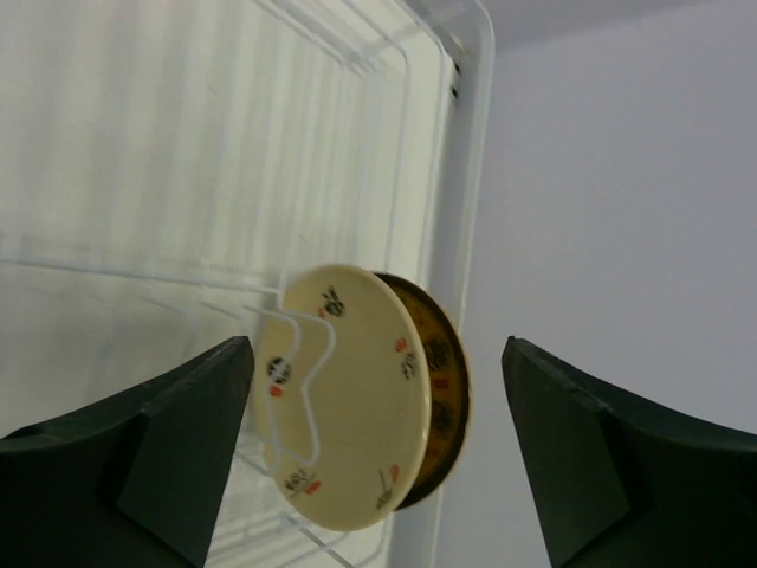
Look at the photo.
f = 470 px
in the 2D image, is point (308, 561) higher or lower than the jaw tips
Lower
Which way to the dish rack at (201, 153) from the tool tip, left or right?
Left
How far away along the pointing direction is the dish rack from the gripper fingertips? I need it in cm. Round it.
Roughly 16 cm
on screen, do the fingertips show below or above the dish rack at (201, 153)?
Below
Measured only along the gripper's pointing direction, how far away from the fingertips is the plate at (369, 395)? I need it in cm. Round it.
Roughly 5 cm
